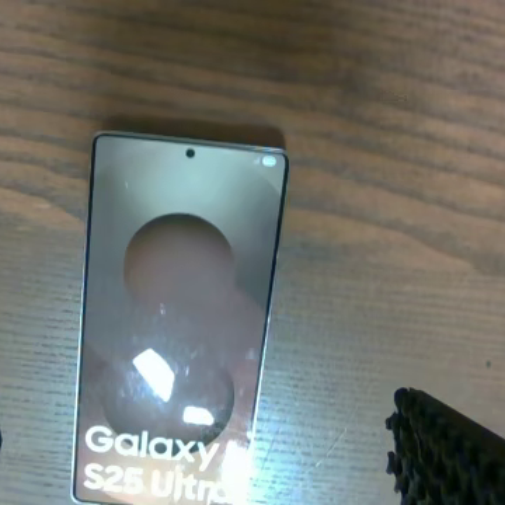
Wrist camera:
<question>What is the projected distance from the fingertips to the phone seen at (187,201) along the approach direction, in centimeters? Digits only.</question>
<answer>10.1</answer>
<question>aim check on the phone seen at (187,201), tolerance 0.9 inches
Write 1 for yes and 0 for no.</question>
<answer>1</answer>
